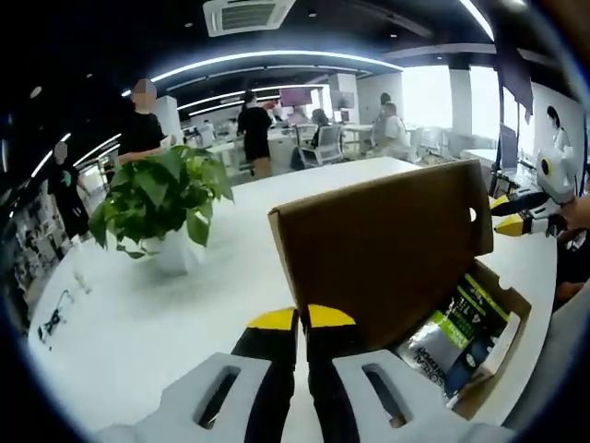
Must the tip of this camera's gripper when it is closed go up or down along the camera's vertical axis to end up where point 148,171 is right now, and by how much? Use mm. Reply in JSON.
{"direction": "up", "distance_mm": 135}

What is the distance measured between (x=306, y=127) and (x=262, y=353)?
11.497 ft

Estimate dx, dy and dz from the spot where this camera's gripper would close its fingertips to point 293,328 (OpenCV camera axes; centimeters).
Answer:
(-0.1, 0.3, -3.8)

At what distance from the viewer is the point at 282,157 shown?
2.961 metres

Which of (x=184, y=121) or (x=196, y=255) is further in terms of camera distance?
(x=184, y=121)

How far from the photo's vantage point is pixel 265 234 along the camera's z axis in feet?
1.735

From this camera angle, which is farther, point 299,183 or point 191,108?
point 191,108

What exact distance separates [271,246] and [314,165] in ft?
7.702

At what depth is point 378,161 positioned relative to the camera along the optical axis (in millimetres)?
1086

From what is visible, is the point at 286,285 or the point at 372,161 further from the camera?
the point at 372,161

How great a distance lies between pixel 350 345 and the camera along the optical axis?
6.8cm

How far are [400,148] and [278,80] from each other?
4903 mm

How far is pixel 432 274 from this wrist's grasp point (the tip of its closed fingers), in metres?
0.157

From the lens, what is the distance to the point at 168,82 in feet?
9.581

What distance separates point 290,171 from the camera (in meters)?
3.099

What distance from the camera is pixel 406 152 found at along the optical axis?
250.9 centimetres

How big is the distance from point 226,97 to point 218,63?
2.273 metres

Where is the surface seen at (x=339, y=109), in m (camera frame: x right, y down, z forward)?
(0.741, -2.159, 3.318)

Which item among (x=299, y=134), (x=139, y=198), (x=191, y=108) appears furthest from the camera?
(x=191, y=108)

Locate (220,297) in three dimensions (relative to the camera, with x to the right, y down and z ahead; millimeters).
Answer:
(-162, 155, 344)

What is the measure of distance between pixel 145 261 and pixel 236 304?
389mm

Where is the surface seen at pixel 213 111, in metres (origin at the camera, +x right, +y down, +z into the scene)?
(-2.937, -3.616, 5.264)

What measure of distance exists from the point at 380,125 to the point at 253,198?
3.128m

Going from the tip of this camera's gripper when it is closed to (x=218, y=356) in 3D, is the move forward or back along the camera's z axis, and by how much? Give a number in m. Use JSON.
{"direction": "back", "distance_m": 0.069}

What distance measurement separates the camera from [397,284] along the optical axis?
0.151 m

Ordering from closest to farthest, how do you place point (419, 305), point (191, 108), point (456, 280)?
point (419, 305) < point (456, 280) < point (191, 108)

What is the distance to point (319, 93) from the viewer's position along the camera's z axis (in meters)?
5.525
